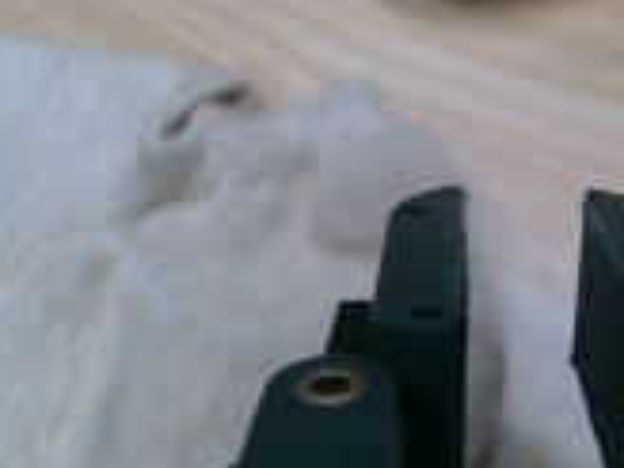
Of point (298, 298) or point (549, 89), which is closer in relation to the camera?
point (298, 298)

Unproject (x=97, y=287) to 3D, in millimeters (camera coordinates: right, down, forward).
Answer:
(-35, 9, 146)

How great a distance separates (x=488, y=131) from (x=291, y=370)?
0.296ft

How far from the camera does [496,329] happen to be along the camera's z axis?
0.13 meters

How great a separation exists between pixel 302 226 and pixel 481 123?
0.04 meters

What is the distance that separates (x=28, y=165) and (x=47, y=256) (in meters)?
0.02

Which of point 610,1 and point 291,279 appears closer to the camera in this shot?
point 291,279

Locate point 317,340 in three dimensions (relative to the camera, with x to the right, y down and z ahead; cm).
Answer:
(0.1, 1.6, 12.9)

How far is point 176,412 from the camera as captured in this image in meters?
0.13

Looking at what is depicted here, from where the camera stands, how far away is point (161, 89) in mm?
167

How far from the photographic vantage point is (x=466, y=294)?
0.08 metres

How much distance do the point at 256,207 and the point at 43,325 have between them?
0.04 meters

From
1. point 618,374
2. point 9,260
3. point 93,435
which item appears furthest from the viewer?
point 9,260

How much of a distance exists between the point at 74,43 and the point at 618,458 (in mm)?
140

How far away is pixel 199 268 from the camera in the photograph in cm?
14.5

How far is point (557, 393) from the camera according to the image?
123 millimetres

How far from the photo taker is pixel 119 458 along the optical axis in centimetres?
12.8

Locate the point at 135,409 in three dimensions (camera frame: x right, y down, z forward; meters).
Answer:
(-0.026, 0.027, 0.132)

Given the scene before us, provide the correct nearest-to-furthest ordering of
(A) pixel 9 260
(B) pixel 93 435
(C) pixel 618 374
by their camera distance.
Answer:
(C) pixel 618 374
(B) pixel 93 435
(A) pixel 9 260

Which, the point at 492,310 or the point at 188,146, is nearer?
the point at 492,310

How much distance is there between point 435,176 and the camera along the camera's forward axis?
143mm

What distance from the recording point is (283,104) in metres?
0.16
